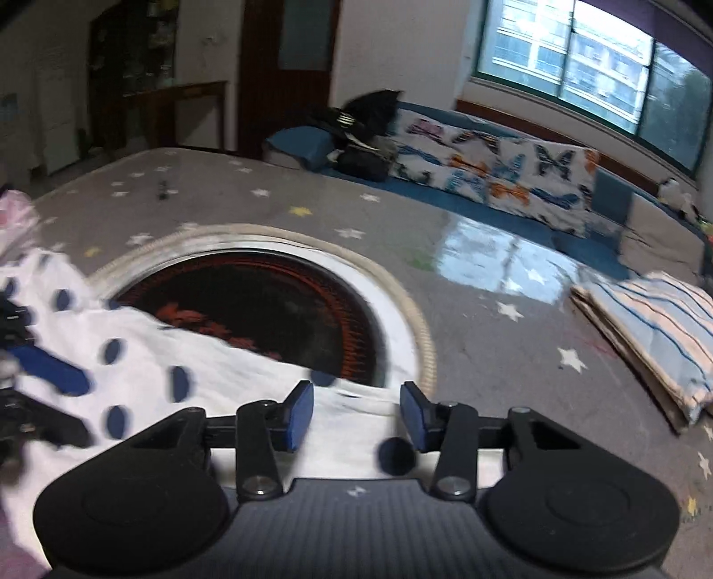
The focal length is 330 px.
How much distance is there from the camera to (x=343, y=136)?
4.477 ft

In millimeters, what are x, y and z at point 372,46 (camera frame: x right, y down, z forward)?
(103, -1605, 1560)

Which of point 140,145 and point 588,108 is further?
point 140,145

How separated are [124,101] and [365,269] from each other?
260.9cm

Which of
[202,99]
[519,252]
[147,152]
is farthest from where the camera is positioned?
[202,99]

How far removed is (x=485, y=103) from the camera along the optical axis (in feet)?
6.084

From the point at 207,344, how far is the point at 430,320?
0.536 ft

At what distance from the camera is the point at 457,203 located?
1.376 metres

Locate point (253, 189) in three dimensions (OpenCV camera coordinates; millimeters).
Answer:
(-141, -162, 421)

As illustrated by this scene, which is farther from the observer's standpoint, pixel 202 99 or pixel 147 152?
pixel 202 99

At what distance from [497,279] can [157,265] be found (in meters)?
0.337

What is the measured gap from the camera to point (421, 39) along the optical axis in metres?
1.439

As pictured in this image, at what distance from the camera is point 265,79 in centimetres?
212.7

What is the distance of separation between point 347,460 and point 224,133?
9.401 ft

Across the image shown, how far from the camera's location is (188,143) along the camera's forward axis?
98.86 inches

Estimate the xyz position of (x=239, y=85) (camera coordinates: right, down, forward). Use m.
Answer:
(-0.898, -1.719, 2.018)

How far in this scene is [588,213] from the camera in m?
1.342

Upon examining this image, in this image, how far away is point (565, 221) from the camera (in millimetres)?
1371

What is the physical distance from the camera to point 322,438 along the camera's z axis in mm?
159

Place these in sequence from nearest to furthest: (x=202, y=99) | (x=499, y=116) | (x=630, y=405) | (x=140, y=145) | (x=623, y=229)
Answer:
(x=630, y=405)
(x=623, y=229)
(x=499, y=116)
(x=202, y=99)
(x=140, y=145)

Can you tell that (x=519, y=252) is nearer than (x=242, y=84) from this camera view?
Yes

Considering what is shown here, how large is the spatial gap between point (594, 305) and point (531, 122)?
1.985m

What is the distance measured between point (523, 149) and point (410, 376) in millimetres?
1655
